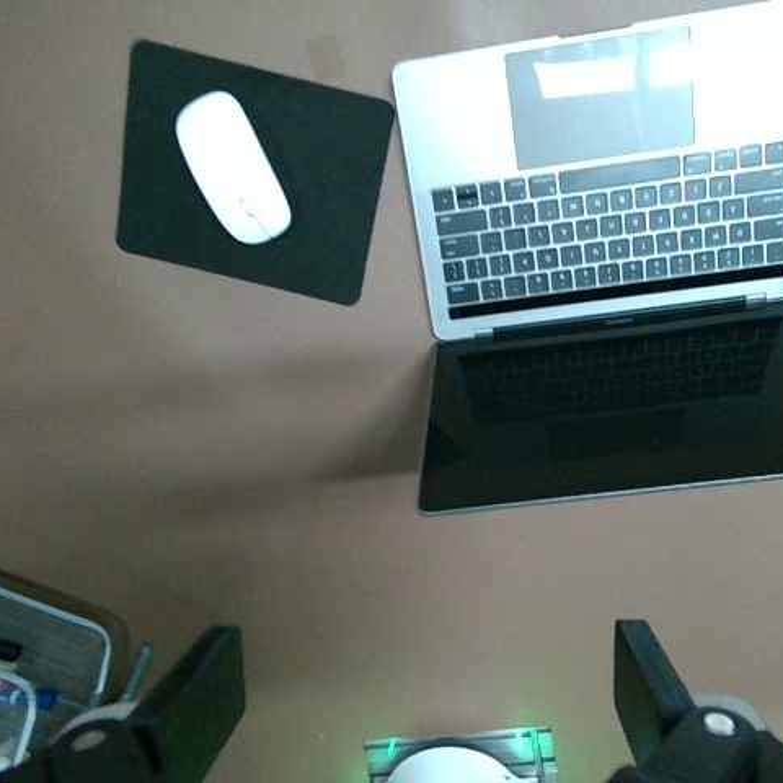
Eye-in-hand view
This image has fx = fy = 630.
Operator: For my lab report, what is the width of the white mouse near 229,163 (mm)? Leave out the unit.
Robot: 55
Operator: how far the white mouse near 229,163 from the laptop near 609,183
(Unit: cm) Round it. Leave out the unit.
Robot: 29
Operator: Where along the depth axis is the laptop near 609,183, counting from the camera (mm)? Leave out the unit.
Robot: 485
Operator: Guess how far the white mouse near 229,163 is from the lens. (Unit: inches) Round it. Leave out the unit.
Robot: 19
